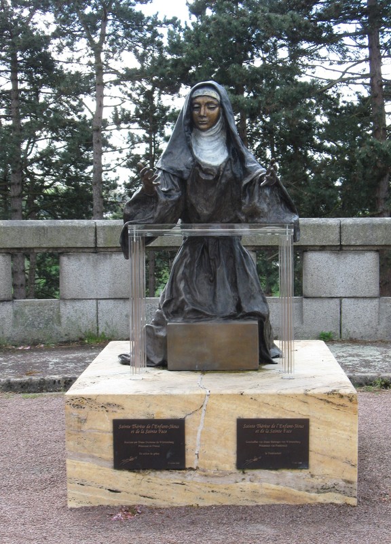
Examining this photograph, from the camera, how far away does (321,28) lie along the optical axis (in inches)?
502

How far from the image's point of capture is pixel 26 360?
21.9ft

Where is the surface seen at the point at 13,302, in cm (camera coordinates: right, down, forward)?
(-213, 36, 733)

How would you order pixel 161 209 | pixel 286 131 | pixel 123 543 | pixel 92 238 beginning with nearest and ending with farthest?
pixel 123 543, pixel 161 209, pixel 92 238, pixel 286 131

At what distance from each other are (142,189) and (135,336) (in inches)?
35.9

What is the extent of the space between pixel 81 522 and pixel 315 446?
131 cm

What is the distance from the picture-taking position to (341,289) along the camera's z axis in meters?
7.19

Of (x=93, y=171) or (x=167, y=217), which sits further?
(x=93, y=171)

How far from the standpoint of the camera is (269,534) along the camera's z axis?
3088 mm

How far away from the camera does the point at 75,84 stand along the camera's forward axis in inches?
521

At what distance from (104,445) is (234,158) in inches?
77.5

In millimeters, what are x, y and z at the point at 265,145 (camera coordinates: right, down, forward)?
(1528, -2764, 13781)

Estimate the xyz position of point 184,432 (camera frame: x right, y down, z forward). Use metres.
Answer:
(-0.06, 0.87, 3.43)

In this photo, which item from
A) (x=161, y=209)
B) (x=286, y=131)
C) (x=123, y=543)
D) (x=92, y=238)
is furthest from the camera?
(x=286, y=131)

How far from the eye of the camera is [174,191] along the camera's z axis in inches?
159

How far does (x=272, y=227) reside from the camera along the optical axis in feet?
12.0

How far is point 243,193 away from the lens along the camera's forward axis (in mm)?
4062

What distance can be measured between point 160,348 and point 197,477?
94 centimetres

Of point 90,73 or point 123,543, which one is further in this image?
point 90,73

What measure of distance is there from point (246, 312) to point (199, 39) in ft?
32.9

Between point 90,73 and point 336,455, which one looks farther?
point 90,73

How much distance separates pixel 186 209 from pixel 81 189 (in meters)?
11.4

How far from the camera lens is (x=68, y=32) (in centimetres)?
1364
